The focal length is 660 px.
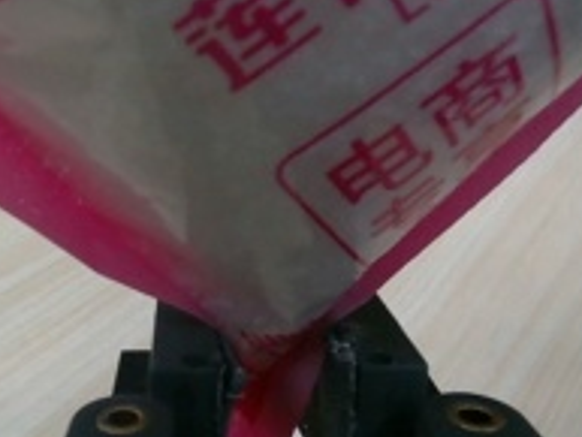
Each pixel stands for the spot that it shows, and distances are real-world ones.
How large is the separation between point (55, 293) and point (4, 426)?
44 millimetres

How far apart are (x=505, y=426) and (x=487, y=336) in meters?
0.113

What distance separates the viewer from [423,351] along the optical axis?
173 millimetres

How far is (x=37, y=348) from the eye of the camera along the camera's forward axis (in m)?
0.162

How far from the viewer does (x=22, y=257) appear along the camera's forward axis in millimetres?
187

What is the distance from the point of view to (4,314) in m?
0.169

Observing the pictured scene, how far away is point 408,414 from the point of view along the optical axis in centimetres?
7.5

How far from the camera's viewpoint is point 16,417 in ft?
0.479

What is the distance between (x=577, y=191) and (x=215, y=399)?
0.624 feet

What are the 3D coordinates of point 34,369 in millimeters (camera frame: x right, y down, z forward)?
(-65, 38, 157)

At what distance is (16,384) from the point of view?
0.502 ft

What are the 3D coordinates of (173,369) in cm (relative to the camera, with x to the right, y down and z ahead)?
(-1.4, 1.7, 7.3)

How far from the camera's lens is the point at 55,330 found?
167 mm

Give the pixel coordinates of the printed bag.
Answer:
(291, 73)
